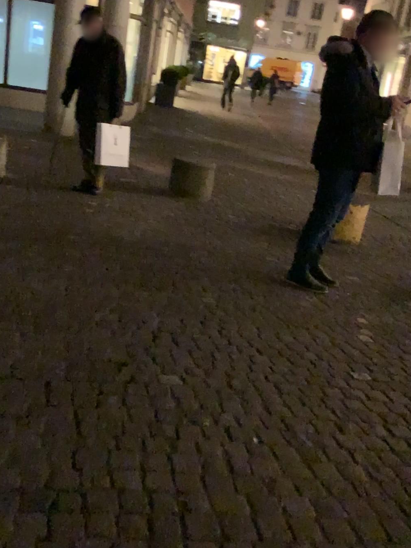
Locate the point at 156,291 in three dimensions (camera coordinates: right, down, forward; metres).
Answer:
(-0.29, 0.11, 3.91)

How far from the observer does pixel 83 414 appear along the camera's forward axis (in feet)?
7.79

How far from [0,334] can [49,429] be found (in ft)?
2.84

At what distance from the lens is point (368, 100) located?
163 inches

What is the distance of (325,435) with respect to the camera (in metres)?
2.54

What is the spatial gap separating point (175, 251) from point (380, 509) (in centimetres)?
297

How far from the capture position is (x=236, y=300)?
399cm

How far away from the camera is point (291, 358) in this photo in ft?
10.7

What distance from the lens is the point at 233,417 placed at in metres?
2.56

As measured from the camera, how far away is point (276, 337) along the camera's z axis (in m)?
3.52

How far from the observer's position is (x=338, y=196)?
4.32 meters

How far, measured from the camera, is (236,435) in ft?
7.94

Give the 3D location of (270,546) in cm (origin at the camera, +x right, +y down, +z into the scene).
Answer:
(19, 78, 184)

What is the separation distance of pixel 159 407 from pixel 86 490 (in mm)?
634

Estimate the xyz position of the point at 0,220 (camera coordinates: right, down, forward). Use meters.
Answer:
(-1.56, -0.41, 4.89)

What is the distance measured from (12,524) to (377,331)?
2.71 m
